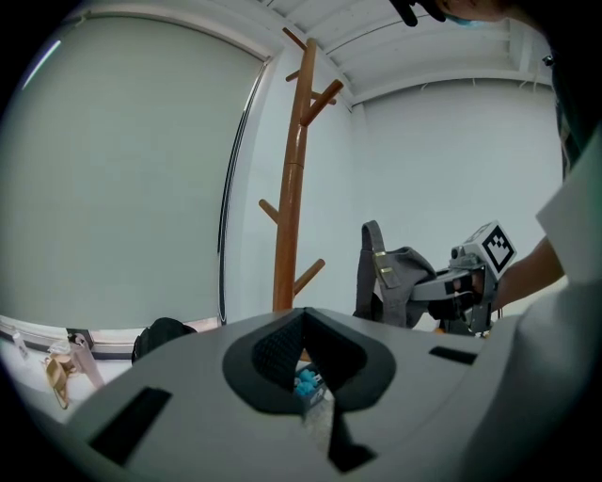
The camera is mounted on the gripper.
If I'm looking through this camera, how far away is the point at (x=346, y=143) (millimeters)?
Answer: 1018
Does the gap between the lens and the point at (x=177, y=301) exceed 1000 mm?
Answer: no
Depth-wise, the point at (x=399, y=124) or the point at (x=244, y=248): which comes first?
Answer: point at (x=244, y=248)
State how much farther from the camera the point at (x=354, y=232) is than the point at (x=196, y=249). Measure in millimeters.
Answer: 570
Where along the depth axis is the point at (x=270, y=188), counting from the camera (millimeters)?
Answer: 589
